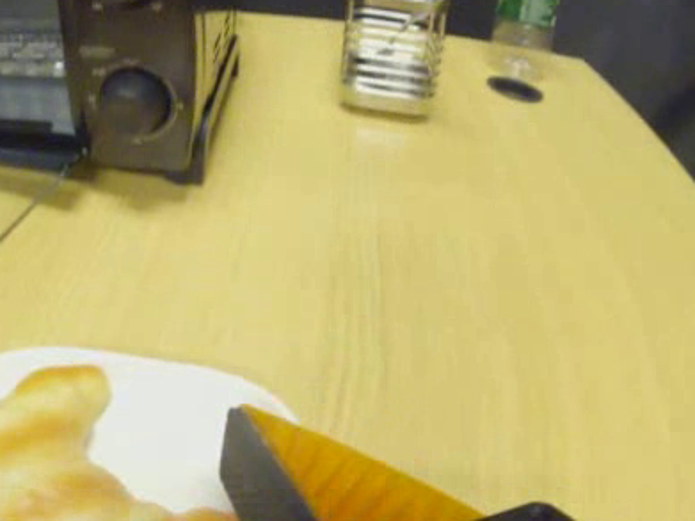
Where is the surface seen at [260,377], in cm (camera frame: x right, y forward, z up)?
(-3.2, 22.2, -5.2)

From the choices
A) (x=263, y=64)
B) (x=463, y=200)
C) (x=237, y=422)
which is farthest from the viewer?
(x=263, y=64)

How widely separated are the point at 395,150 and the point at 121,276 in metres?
0.220

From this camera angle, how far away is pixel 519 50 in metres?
0.520

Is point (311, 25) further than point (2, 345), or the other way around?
point (311, 25)

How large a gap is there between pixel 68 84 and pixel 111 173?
0.074 metres

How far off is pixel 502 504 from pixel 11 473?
0.172m

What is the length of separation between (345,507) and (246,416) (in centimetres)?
4.9

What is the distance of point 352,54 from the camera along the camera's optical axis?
42.4 centimetres

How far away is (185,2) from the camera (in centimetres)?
23.5

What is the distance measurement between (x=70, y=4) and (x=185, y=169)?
0.128m

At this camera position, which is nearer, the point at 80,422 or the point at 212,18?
the point at 80,422

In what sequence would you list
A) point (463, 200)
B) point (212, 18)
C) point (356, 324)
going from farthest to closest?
point (463, 200), point (212, 18), point (356, 324)

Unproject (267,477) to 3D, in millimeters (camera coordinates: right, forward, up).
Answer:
(-14, 125, -57)

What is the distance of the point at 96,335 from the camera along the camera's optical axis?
21.8 centimetres

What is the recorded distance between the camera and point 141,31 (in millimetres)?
241

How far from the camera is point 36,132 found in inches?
10.89

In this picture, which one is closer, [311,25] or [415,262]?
[415,262]

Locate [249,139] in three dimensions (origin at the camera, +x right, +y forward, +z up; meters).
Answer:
(-0.064, 0.376, 0.092)

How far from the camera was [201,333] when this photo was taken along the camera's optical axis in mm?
233

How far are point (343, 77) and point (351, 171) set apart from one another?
0.120 meters

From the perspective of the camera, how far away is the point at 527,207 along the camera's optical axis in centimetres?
35.8

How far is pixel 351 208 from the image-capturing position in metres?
0.327
